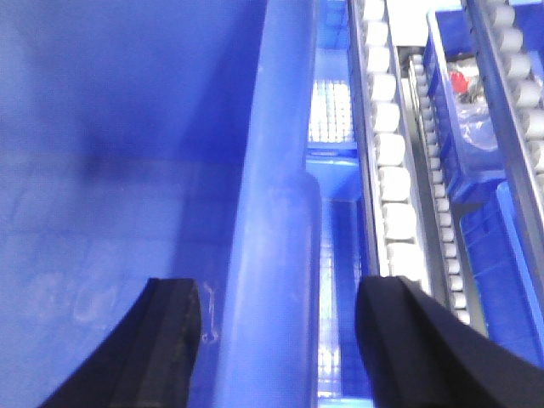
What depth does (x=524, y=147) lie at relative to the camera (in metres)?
0.388

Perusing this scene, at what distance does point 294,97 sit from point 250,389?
0.370 feet

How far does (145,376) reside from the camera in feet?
0.255

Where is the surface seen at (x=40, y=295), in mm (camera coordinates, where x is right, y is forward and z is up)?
(-154, 278, -68)

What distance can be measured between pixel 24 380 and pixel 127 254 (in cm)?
9.4

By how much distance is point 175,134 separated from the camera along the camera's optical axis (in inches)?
12.04

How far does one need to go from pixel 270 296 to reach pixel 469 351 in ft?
0.274

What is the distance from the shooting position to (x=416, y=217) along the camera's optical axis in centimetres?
36.0

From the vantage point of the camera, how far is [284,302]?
0.502 ft

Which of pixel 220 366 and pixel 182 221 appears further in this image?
pixel 182 221

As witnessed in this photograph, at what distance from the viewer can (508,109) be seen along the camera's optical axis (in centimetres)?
41.3

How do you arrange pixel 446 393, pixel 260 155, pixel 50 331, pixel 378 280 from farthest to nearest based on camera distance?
pixel 50 331
pixel 260 155
pixel 378 280
pixel 446 393

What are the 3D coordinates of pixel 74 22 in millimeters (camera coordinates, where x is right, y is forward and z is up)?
(-106, 223, 90)

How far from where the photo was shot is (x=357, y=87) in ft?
1.422

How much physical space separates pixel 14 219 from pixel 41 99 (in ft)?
0.294

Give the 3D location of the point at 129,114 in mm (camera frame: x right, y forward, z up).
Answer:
(-99, 289, 53)

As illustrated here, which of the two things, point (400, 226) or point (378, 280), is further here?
point (400, 226)

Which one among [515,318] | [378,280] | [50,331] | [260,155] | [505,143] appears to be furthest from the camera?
[515,318]

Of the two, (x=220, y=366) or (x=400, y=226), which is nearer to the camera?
(x=220, y=366)

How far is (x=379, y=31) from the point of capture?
0.464 m

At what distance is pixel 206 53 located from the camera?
9.36 inches

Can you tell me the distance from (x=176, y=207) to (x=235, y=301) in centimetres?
17.5

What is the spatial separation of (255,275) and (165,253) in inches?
6.12
